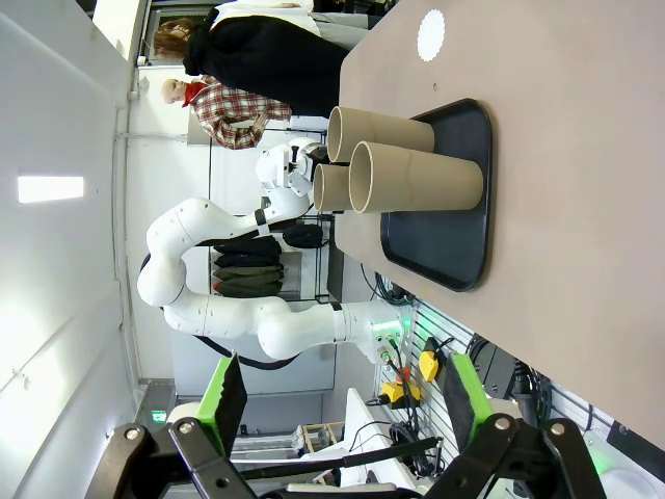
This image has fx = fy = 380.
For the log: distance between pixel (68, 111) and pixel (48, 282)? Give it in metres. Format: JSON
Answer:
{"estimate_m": 1.41}
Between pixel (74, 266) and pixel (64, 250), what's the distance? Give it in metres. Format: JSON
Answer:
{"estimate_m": 0.22}
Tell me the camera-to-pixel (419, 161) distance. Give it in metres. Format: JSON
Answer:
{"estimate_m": 0.42}
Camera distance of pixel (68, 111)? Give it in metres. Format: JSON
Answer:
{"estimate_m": 2.41}
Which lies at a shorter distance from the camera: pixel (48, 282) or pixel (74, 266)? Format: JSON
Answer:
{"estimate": "pixel (48, 282)"}
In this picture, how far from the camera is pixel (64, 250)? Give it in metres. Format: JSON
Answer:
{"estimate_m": 2.55}
